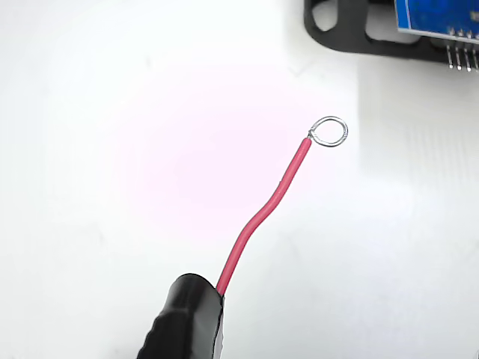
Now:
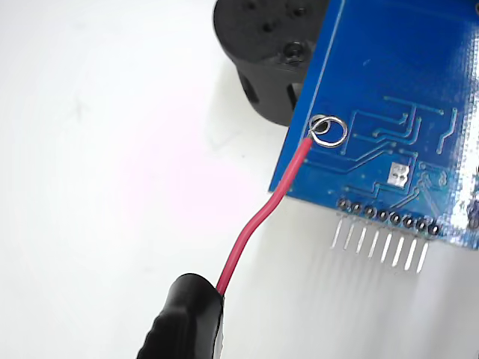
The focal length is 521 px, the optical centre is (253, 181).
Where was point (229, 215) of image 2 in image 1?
[328, 117]
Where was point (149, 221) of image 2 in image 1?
[251, 132]
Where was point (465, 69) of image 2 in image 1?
out of view
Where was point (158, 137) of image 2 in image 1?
[242, 70]
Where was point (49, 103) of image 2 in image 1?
[113, 60]
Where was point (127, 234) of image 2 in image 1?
[230, 147]
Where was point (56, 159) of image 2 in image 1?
[132, 101]
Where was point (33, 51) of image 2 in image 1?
[84, 26]
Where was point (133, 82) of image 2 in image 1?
[205, 34]
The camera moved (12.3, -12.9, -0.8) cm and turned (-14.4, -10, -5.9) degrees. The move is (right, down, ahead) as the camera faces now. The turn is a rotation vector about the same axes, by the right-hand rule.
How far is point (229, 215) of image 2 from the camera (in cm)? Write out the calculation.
Same point in image 1: (328, 117)
Lens distortion: small
With the camera's turn undone = (328, 117) rotated by (14.4, 10, 5.9) degrees = (447, -15)
Parallax in y = -15 - 215 = -230 px
Pixels from centre = -15 - 181 = -196 px
Depth = (focal length × move down - pixels from centre × move ahead) / parallax = (521 × (-12.9) - (-196) × (-0.8)) / (-230) = (-6720.9 - 156.8) / (-230) = -6877.7 / (-230) = 29.9 cm
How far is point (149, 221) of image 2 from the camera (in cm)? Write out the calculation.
Same point in image 1: (251, 132)
Lens distortion: small
With the camera's turn undone = (251, 132) rotated by (14.4, 10, 5.9) degrees = (358, -3)
Parallax in y = -3 - 221 = -224 px
Pixels from centre = -3 - 181 = -184 px
Depth = (focal length × move down - pixels from centre × move ahead) / parallax = (521 × (-12.9) - (-184) × (-0.8)) / (-224) = (-6720.9 - 147.2) / (-224) = -6868.1 / (-224) = 30.7 cm
